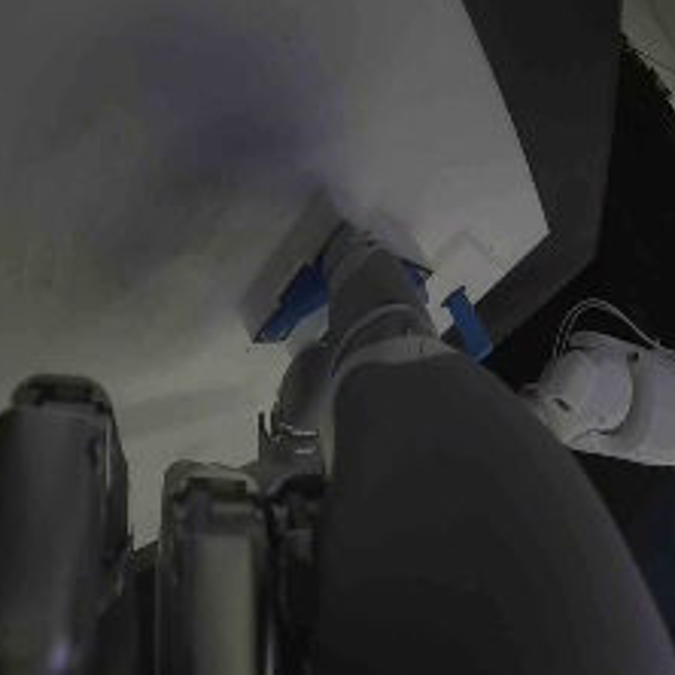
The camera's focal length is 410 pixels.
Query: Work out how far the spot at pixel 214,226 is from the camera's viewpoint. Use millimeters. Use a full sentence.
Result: Along the camera's viewing axis, the spot at pixel 214,226 is 131 mm out.
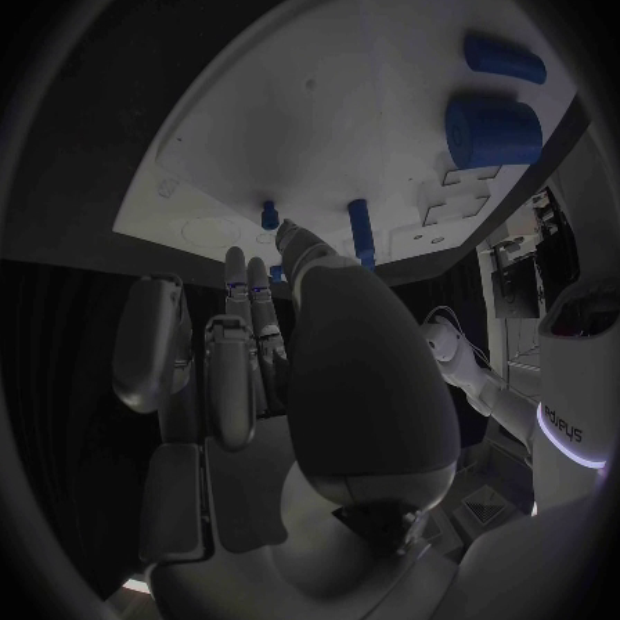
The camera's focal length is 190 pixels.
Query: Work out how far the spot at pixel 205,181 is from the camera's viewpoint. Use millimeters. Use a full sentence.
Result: Along the camera's viewing axis, the spot at pixel 205,181 is 89 mm out.
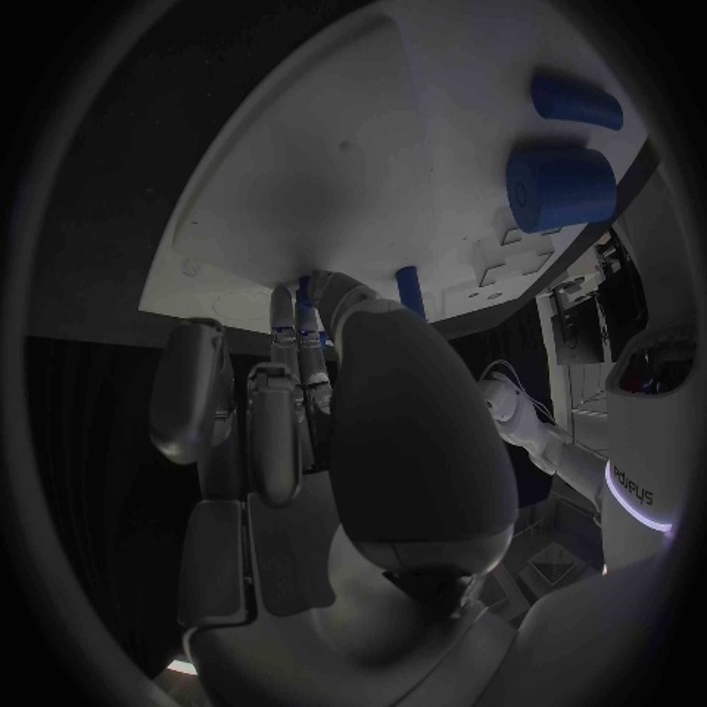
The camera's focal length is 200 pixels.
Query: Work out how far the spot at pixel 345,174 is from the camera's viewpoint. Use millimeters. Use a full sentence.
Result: Along the camera's viewing axis, the spot at pixel 345,174 is 61 mm out.
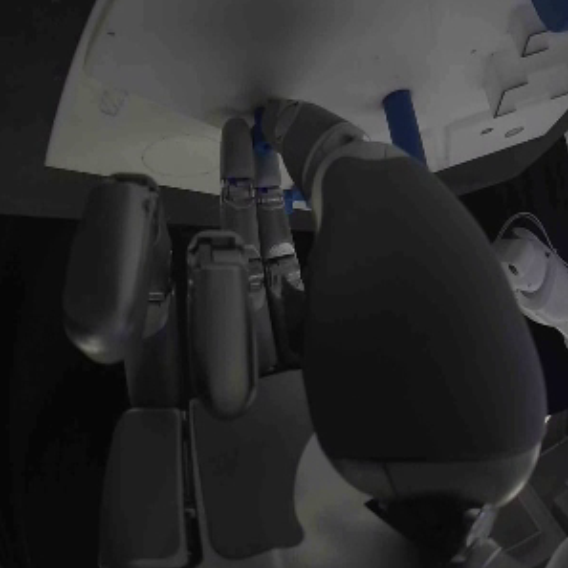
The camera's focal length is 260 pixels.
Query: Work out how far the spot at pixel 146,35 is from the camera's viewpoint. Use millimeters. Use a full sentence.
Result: Along the camera's viewing axis, the spot at pixel 146,35 is 58 mm out.
